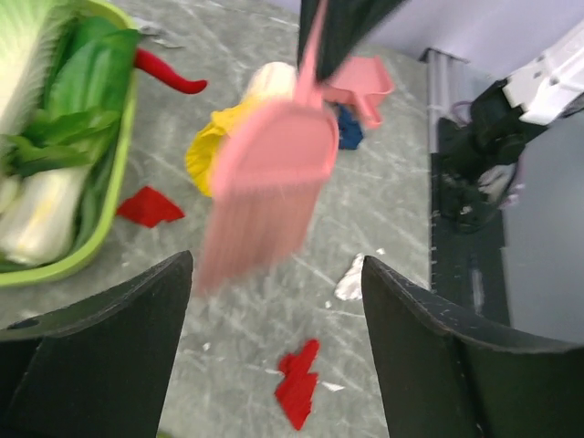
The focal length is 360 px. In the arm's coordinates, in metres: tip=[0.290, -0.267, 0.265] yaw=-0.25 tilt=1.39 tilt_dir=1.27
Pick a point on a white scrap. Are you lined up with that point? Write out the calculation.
White scrap: pixel (348, 291)
Spot straight below the gripper: (230, 352)
Gap right in the picture ~ 0.129 m
Gap up in the picture ~ 0.072 m
Picture right, in the arm's axes = (cos(yaw), sin(yaw)) = (cos(-0.25), sin(-0.25)) = (0.969, -0.247)
Picture up, in the arm's axes = (-sin(yaw), cos(yaw)) = (0.247, 0.969)
Move = gap right * picture right + gap up * picture up = 0.129 * (0.969, -0.247) + 0.072 * (0.247, 0.969) = (0.143, 0.038) m
New position = tip + move = (0.290, -0.267) + (0.143, 0.038) = (0.433, -0.229) m
Length of the move = sqrt(0.143**2 + 0.038**2) = 0.148 m
Lined up (within 0.02 m)? 0.148 >= 0.02, so no
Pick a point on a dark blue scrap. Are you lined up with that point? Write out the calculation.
Dark blue scrap: pixel (349, 128)
Spot straight below the gripper: (230, 352)
Gap right in the picture ~ 0.145 m
Gap up in the picture ~ 0.320 m
Picture right, in the arm's axes = (cos(yaw), sin(yaw)) = (cos(-0.25), sin(-0.25)) = (0.969, -0.247)
Picture up, in the arm's axes = (-sin(yaw), cos(yaw)) = (0.247, 0.969)
Move = gap right * picture right + gap up * picture up = 0.145 * (0.969, -0.247) + 0.320 * (0.247, 0.969) = (0.220, 0.274) m
New position = tip + move = (0.290, -0.267) + (0.220, 0.274) = (0.510, 0.007) m
Length of the move = sqrt(0.220**2 + 0.274**2) = 0.351 m
Lined up (within 0.02 m)? 0.351 >= 0.02, so no
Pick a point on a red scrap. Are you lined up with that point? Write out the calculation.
Red scrap: pixel (295, 391)
Spot straight below the gripper: (230, 352)
Gap right in the picture ~ 0.069 m
Gap up in the picture ~ -0.035 m
Picture right, in the arm's axes = (cos(yaw), sin(yaw)) = (cos(-0.25), sin(-0.25)) = (0.969, -0.247)
Picture up, in the arm's axes = (-sin(yaw), cos(yaw)) = (0.247, 0.969)
Move = gap right * picture right + gap up * picture up = 0.069 * (0.969, -0.247) + (-0.035) * (0.247, 0.969) = (0.058, -0.051) m
New position = tip + move = (0.290, -0.267) + (0.058, -0.051) = (0.348, -0.318) m
Length of the move = sqrt(0.058**2 + (-0.051)**2) = 0.077 m
Lined up (within 0.02 m)? 0.077 >= 0.02, so no
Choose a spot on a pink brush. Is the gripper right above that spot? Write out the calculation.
Pink brush: pixel (275, 164)
Spot straight below the gripper: (230, 352)
Gap right in the picture ~ 0.001 m
Gap up in the picture ~ 0.067 m
Picture right, in the arm's axes = (cos(yaw), sin(yaw)) = (cos(-0.25), sin(-0.25)) = (0.969, -0.247)
Picture up, in the arm's axes = (-sin(yaw), cos(yaw)) = (0.247, 0.969)
Move = gap right * picture right + gap up * picture up = 0.001 * (0.969, -0.247) + 0.067 * (0.247, 0.969) = (0.018, 0.065) m
New position = tip + move = (0.290, -0.267) + (0.018, 0.065) = (0.308, -0.202) m
Length of the move = sqrt(0.018**2 + 0.065**2) = 0.067 m
Lined up (within 0.02 m)? 0.067 >= 0.02, so no
